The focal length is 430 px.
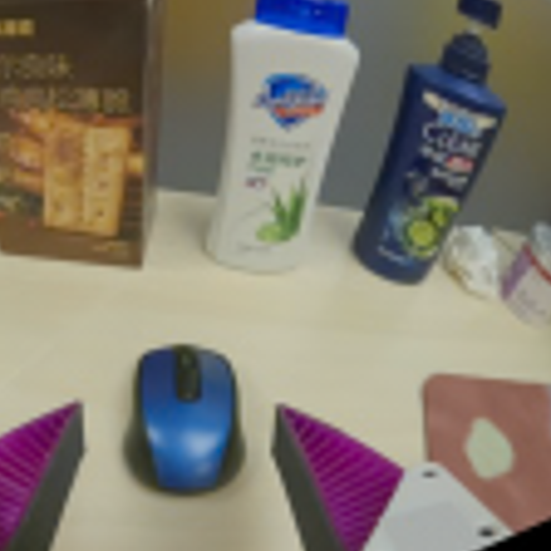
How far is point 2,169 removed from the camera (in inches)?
9.34

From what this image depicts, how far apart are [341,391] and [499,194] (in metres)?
0.425

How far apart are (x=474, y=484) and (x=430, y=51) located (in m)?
0.411

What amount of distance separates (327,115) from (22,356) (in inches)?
9.57

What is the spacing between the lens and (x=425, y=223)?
314mm

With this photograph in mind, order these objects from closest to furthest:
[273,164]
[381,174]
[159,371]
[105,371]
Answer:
[159,371] → [105,371] → [273,164] → [381,174]

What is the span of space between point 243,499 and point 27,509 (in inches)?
5.78

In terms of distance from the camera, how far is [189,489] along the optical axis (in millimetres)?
188

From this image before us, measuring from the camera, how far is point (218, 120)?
454 millimetres

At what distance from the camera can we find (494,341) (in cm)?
33.4

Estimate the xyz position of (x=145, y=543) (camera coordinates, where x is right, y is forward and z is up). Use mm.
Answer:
(-56, 177, -135)

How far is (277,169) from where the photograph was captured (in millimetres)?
273

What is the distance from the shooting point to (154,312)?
284mm

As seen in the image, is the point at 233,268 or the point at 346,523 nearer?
the point at 346,523

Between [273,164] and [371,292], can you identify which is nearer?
[273,164]

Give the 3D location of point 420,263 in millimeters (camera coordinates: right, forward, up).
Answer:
(120, 340, 9)

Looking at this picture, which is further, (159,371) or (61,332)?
(61,332)

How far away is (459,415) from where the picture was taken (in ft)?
0.888

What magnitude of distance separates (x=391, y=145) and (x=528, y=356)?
222 mm

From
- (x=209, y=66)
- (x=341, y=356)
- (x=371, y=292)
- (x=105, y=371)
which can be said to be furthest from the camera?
(x=209, y=66)

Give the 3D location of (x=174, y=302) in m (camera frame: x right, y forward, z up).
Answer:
(-0.070, 0.295, -0.019)

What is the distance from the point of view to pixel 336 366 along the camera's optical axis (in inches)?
11.23

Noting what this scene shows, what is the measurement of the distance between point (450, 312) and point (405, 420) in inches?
4.77
